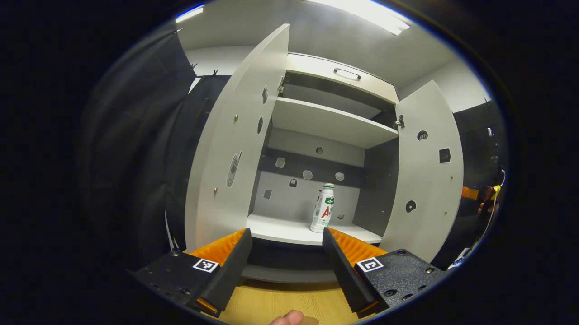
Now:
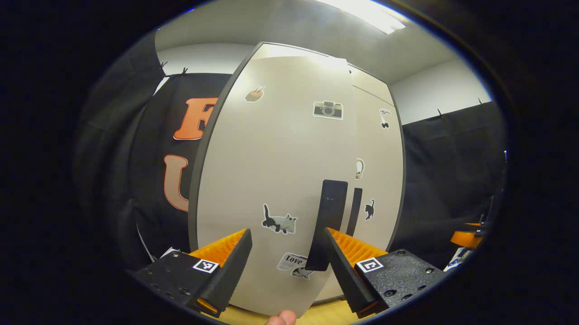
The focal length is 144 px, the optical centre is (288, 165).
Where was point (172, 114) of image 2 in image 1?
[208, 111]
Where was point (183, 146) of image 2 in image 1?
hidden
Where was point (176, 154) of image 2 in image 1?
hidden
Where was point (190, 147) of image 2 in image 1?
hidden
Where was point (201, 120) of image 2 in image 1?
hidden
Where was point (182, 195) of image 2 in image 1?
hidden
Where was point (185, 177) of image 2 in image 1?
hidden
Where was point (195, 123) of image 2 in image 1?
hidden
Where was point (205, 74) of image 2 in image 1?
hidden
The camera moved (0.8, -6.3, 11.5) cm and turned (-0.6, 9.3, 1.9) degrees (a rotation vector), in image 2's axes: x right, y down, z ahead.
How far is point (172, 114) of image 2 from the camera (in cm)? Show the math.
Match in image 1: (208, 111)
Lens distortion: too large to triangulate
Depth ≈ 61.5 cm
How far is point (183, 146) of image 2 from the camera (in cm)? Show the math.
Match in image 1: hidden, so can't triangulate
Depth ≈ 62.4 cm
